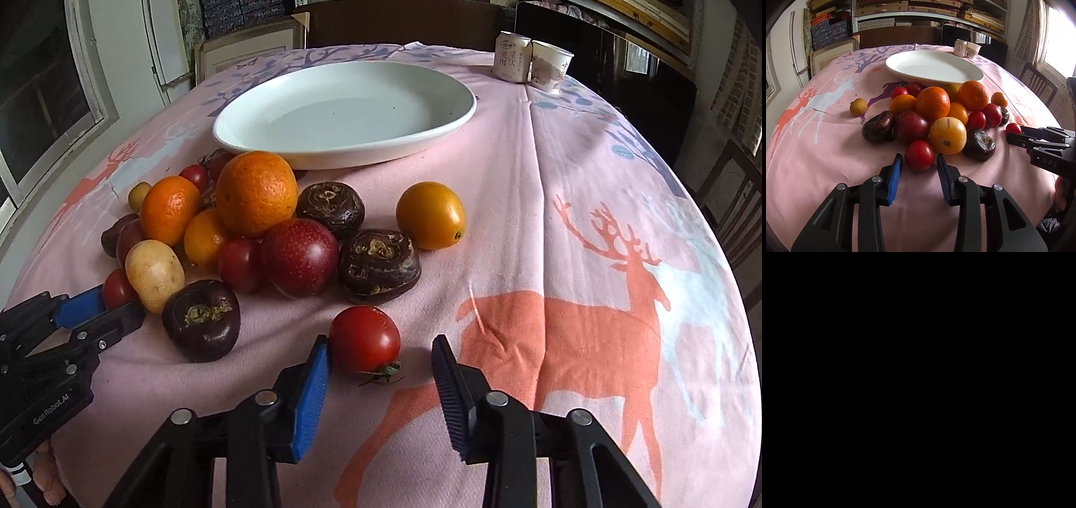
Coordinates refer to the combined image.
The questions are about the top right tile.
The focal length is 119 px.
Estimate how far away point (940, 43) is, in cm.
105.4
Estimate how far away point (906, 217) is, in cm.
8.6
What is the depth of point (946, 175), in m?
0.084
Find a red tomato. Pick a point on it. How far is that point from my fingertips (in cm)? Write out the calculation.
Where the fingertips would meet: pixel (919, 158), depth ≈ 13.1 cm
Red tomato: pixel (919, 155), depth ≈ 10.8 cm
Forward = object depth - fingertip depth = 10.8 - 13.1 = -2.3 cm
Right of the fingertips ≈ 0.0 cm
Down from the fingertips ≈ -0.9 cm
Total distance = √(forward² + right² + down²) = √((-2.3)² + 0.0² + (-0.9)²) = 2.5 cm
